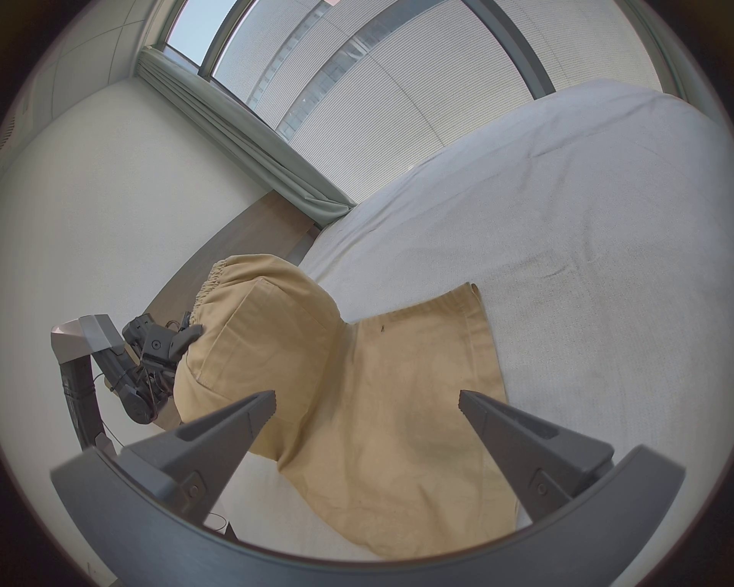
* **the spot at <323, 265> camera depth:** 73 cm.
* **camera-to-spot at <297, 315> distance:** 22 cm.
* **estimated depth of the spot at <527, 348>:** 14 cm.
